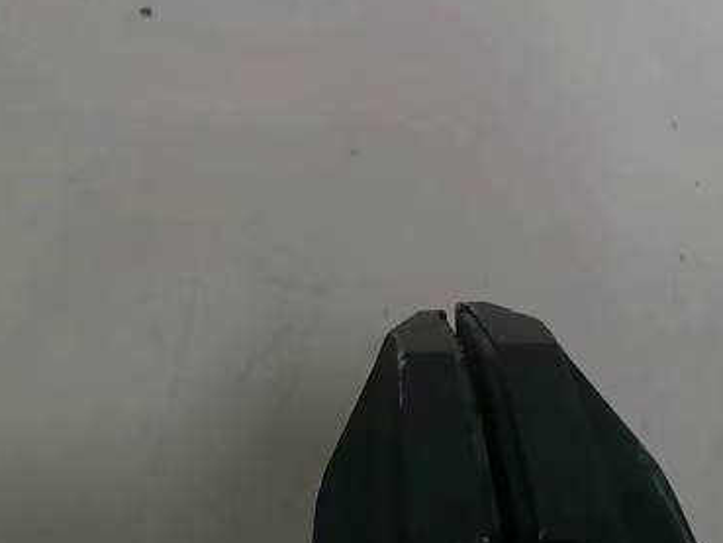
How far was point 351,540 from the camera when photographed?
64mm

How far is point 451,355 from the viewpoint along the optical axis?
0.081 metres

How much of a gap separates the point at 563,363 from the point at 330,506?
0.027 m

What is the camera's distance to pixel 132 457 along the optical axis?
108 millimetres

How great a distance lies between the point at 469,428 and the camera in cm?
7.1

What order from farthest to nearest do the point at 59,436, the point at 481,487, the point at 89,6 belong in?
the point at 89,6 > the point at 59,436 > the point at 481,487

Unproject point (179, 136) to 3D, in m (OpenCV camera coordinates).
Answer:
(-0.030, -0.023, 0.130)

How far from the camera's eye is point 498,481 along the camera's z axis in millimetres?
67

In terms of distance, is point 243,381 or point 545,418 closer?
point 545,418

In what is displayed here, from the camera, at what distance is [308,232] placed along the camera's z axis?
134 millimetres

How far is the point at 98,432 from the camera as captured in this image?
0.355 feet

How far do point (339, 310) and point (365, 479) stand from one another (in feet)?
0.207

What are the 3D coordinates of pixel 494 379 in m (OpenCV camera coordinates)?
(0.013, 0.010, 0.075)

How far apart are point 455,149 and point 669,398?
0.220 feet

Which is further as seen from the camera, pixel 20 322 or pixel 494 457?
pixel 20 322

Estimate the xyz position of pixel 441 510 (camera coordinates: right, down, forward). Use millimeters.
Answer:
(7, 19, 63)

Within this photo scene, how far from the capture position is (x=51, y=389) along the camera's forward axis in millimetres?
108

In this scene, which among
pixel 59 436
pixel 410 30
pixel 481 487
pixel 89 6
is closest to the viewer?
pixel 481 487

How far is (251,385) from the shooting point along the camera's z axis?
119 millimetres

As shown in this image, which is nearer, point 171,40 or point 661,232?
point 171,40

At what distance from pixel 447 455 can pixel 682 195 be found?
14.1cm

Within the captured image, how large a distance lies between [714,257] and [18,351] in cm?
15.1

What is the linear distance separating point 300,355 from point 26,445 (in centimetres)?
4.2
